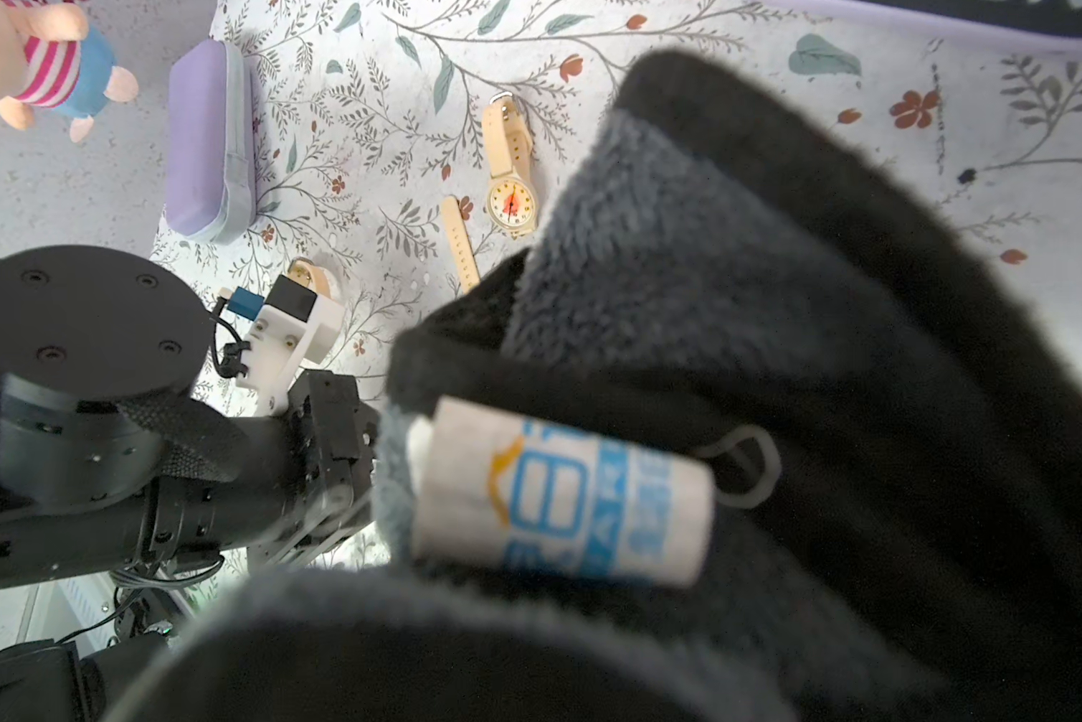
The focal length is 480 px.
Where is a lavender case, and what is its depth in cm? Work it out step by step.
Pixel: (209, 207)
Opposite edges: (210, 40), (210, 242)
Size in pixels = 242 − 40 = 202 px
Physical size ≈ 17.9 cm
Distance = focal length × physical size ÷ size in pixels = 480 × 17.9 ÷ 202 = 42.5 cm
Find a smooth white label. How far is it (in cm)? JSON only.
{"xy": [548, 497], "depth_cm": 5.9}
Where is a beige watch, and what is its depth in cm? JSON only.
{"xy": [514, 210], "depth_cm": 29.1}
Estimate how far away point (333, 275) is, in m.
0.39
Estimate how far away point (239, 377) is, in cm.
24.3
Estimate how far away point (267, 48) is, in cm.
45.9
